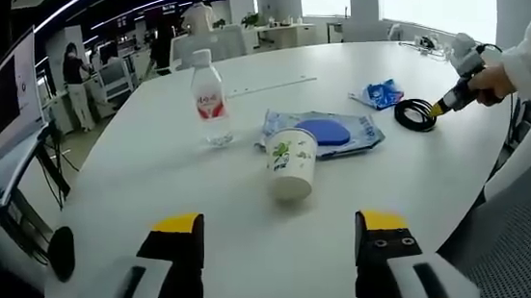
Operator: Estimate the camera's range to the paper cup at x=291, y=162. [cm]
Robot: Its depth is about 23.4 centimeters.
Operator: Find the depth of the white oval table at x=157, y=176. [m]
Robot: That's 0.304 meters.
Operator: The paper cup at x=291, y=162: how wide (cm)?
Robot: About 5.8 centimeters across.
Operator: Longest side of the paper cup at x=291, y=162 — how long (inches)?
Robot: Roughly 3.7 inches at its longest.
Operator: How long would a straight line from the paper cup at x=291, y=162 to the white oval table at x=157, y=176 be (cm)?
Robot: ~24.3 centimeters
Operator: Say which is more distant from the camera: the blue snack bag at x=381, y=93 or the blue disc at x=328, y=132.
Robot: I think the blue snack bag.
